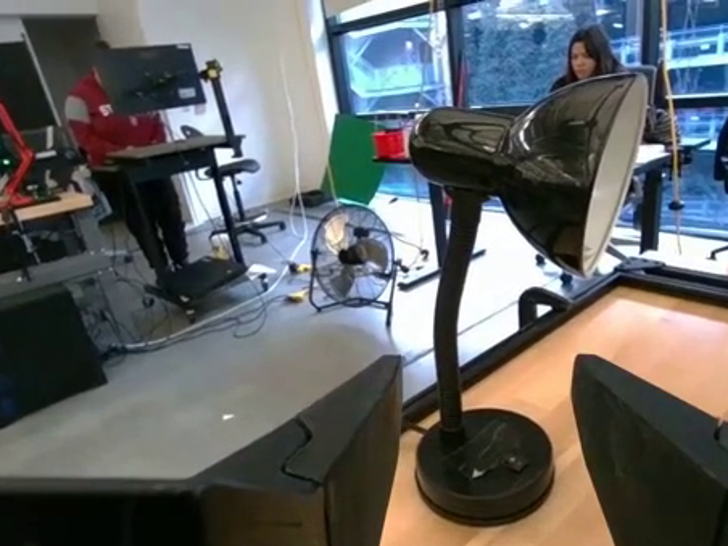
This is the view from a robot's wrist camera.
the black desk lamp near (546, 158) less than 59 centimetres from the end effector fingertips
(1) No
(2) Yes
Answer: 2
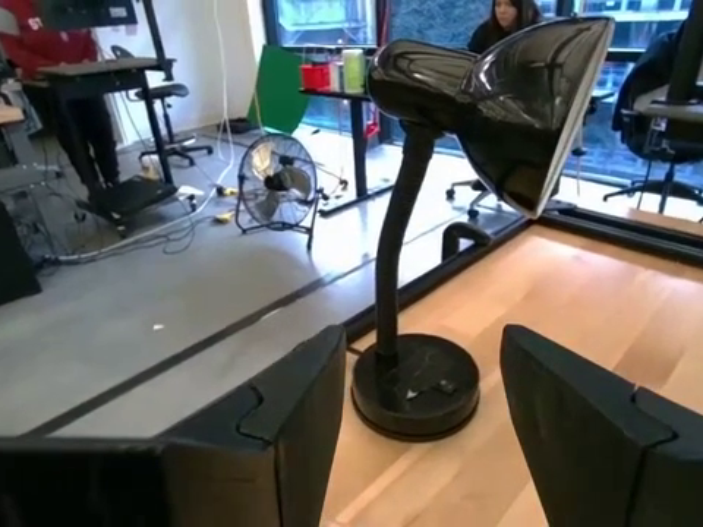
the black desk lamp near (504, 97) less than 10 centimetres from the end effector fingertips
(1) Yes
(2) No
Answer: 2
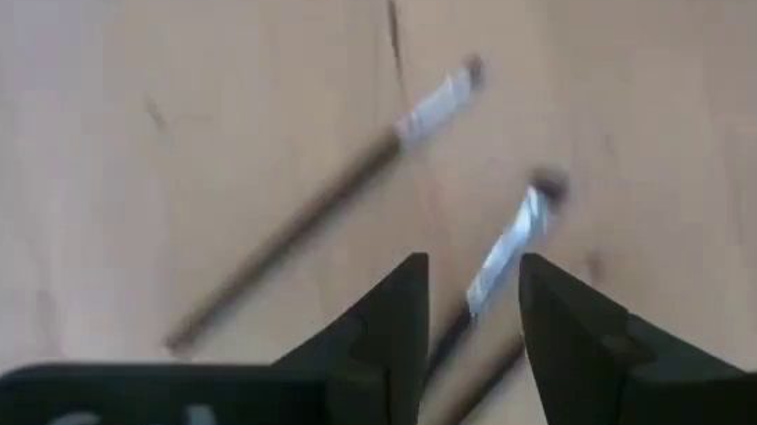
the silvery-ferruled brush near (438, 109) less than 20 centimetres from the end effector fingertips
(1) No
(2) Yes
Answer: 2
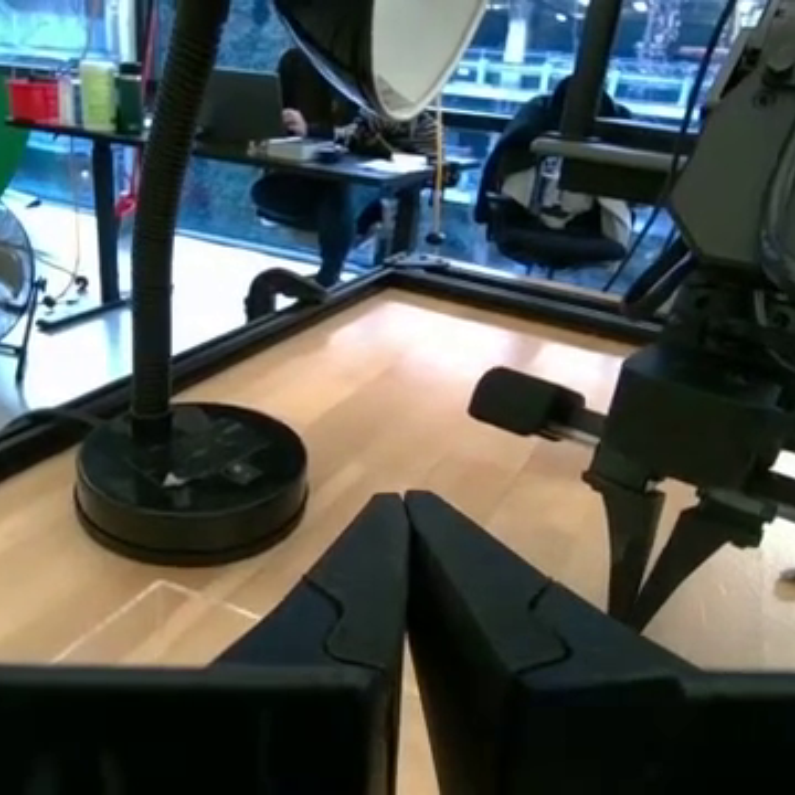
the black desk lamp near (193, 471) less than 67 centimetres from the end effector fingertips
(1) No
(2) Yes
Answer: 2
